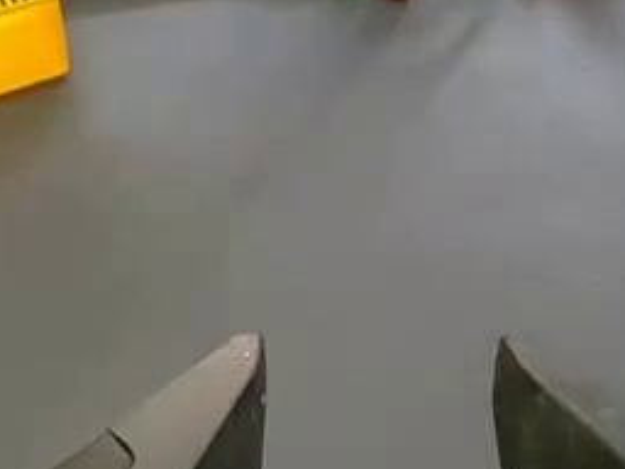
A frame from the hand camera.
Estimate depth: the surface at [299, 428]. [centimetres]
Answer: 28.9 cm or so.
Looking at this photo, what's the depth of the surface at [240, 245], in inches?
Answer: Roughly 14.0 in from the viewpoint.
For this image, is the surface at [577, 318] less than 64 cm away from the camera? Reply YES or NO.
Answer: YES
